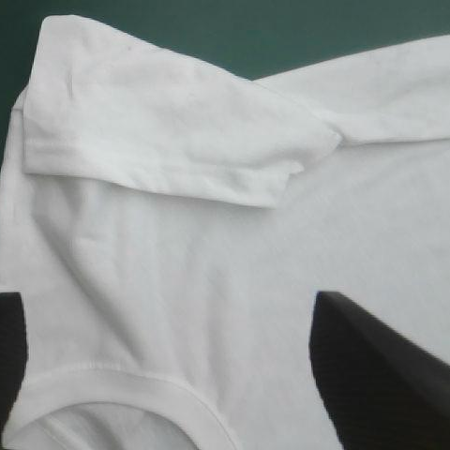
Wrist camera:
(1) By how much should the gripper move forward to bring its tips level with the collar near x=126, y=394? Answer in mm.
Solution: That'd be 126 mm.
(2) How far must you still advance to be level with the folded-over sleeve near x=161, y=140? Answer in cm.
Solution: 20.7 cm forward.
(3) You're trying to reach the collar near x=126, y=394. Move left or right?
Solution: The answer is left.
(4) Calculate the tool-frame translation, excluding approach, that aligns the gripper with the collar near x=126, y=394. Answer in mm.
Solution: It's 26 mm left and 141 mm down.
